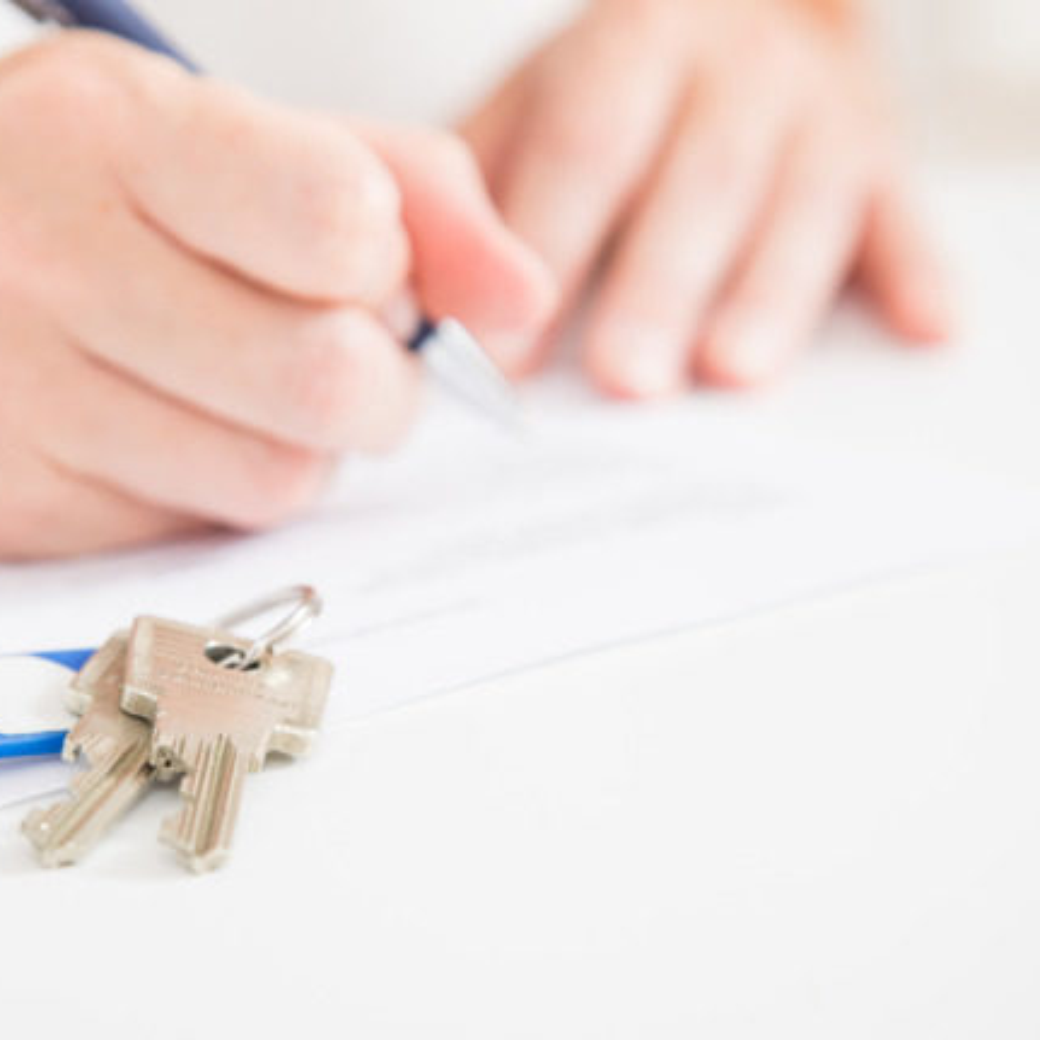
Question: The key ring seen at x=273, y=633 to the bunch of keys seen at x=184, y=727, how far?
Answer: around 1.4 in

